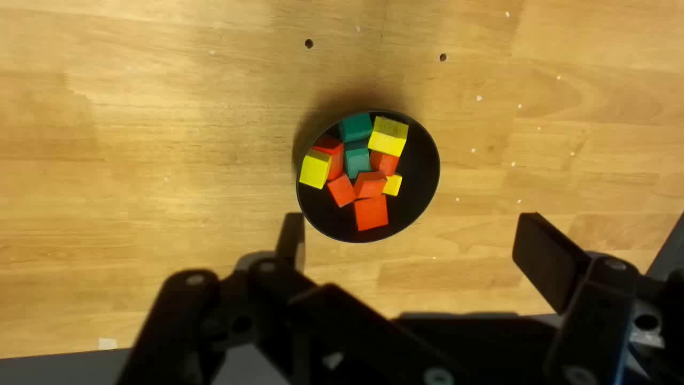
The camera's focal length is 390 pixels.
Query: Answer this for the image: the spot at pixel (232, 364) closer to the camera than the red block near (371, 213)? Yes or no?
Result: No.
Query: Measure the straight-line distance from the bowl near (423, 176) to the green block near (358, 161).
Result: Roughly 8.8 cm.
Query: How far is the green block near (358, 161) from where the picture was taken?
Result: Roughly 48.1 cm.
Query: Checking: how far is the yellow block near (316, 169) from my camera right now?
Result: Roughly 45.3 cm.
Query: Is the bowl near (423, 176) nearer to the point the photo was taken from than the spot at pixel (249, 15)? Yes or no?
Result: No.
